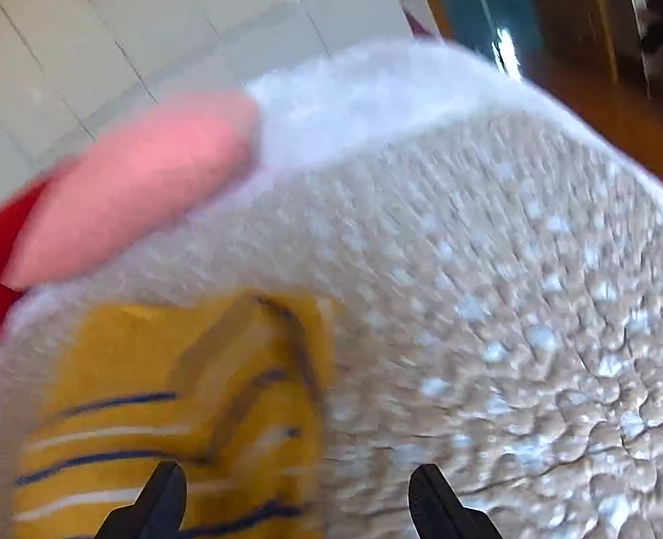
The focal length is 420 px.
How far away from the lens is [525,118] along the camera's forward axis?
0.407m

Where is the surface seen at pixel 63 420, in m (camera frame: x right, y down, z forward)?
(-0.150, 0.078, 0.186)

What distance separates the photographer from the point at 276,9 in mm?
1752

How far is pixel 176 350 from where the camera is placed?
0.689 ft

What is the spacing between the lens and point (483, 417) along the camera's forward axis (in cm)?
17.7

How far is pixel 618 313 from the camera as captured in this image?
187 millimetres

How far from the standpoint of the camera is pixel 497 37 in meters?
2.586

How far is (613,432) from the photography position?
14.3 centimetres

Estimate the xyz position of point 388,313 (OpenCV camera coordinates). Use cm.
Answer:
(3.5, 2.6, 25.7)

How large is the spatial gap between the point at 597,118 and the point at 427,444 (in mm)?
1947

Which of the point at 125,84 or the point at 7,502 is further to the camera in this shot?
the point at 125,84

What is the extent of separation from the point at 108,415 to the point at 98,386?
4.5 centimetres

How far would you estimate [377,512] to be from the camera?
0.161 metres

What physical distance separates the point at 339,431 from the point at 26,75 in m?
2.481

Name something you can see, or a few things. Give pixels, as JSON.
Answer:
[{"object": "white wardrobe wall", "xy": [32, 30]}]

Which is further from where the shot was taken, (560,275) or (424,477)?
(560,275)

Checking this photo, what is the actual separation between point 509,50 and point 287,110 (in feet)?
8.854

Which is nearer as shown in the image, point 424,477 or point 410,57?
point 424,477
